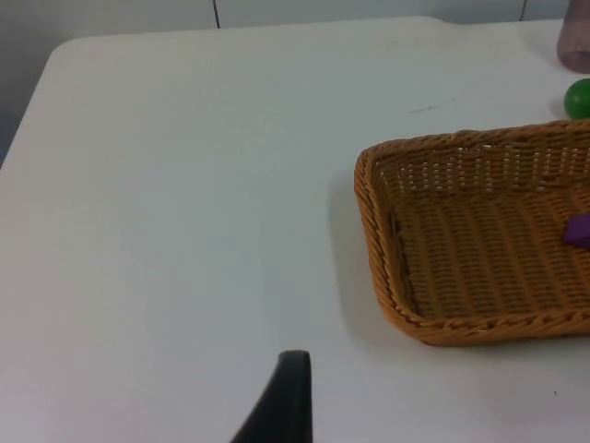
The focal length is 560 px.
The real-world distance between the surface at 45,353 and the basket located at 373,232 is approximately 28 cm.
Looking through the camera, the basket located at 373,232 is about 45 cm away.
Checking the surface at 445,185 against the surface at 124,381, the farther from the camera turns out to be the surface at 445,185.
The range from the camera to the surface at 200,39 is 76 cm.
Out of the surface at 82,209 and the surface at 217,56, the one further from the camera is the surface at 217,56.
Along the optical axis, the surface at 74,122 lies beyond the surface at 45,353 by 20 cm.
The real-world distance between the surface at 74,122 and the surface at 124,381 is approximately 35 cm.
